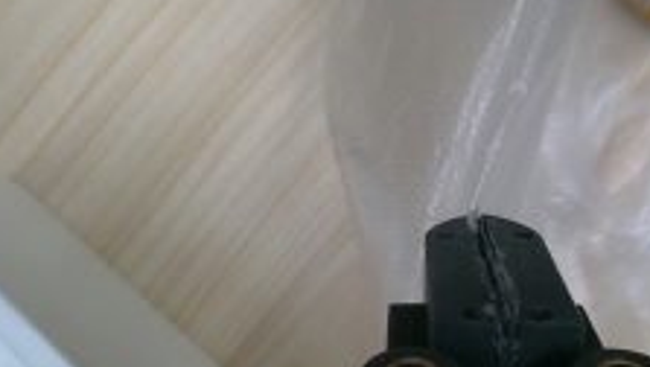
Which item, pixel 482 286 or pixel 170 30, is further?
pixel 170 30

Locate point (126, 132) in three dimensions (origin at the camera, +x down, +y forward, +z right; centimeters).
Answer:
(-1.5, 20.1, -5.8)

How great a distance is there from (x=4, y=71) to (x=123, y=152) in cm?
4.9

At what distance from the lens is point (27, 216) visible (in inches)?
6.74

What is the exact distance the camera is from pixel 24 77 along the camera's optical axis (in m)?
0.213

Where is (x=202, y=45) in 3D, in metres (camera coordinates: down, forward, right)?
(-0.041, 0.201, -0.035)

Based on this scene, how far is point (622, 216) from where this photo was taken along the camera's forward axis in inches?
6.09

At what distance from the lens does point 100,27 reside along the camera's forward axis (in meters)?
0.211

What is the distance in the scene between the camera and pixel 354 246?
17.7 cm

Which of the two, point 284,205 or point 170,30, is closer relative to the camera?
point 284,205

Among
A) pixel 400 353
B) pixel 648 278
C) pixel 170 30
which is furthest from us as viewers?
pixel 170 30

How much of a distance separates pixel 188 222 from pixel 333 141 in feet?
0.158

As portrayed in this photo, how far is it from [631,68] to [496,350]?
11.5 cm

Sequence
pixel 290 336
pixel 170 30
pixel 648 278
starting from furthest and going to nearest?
pixel 170 30
pixel 290 336
pixel 648 278

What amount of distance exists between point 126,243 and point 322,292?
6.0 centimetres

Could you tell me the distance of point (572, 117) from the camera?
16.2cm

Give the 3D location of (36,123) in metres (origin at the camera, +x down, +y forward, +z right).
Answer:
(-0.017, 0.208, -0.086)

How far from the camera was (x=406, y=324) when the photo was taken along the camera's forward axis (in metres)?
0.090

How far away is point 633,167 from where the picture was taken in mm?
153

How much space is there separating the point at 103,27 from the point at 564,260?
0.507ft

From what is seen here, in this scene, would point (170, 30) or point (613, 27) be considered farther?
point (170, 30)

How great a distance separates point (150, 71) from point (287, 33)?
1.70 inches

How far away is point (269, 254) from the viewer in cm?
18.2
